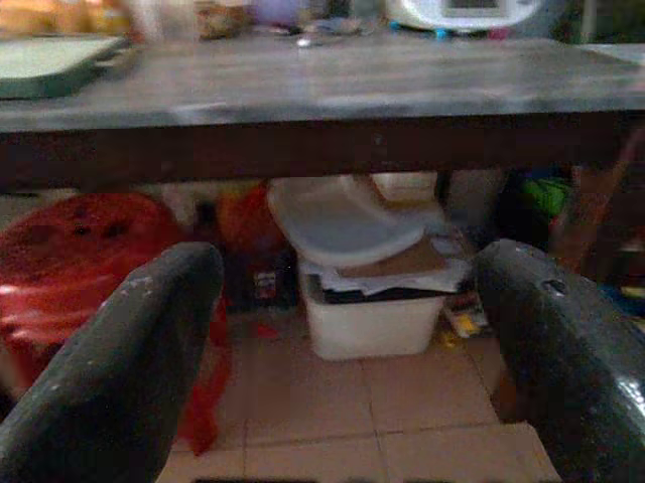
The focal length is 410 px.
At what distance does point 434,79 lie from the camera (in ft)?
1.528

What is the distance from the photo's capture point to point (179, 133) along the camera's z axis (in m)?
0.396

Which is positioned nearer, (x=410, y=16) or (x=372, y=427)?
(x=410, y=16)

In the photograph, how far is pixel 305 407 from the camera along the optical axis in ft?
2.914

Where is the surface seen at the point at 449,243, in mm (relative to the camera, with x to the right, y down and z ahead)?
(278, 6, 922)

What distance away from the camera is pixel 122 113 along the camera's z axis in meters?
0.379

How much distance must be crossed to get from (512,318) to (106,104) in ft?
1.395

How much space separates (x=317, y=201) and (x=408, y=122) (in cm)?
58.4

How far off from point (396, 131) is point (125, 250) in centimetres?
42.0

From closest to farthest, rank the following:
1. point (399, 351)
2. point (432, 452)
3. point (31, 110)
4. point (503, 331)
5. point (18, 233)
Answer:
1. point (503, 331)
2. point (31, 110)
3. point (18, 233)
4. point (432, 452)
5. point (399, 351)

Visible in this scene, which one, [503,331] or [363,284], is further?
[363,284]

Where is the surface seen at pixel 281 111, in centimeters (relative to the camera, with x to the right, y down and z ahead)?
(-4.2, -12.4, 39.3)

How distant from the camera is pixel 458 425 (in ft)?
2.804

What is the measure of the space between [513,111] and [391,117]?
0.430 feet

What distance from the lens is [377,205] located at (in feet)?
3.202

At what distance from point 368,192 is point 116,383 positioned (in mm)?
981

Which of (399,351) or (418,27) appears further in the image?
(399,351)

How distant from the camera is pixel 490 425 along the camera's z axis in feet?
2.802

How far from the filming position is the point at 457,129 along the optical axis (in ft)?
1.439

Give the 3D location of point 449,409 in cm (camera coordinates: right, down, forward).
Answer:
(26.6, 36.2, 88.1)

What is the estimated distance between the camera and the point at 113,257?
58.3 cm

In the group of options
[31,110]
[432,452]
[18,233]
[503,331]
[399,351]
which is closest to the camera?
[503,331]

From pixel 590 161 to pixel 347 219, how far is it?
521 millimetres
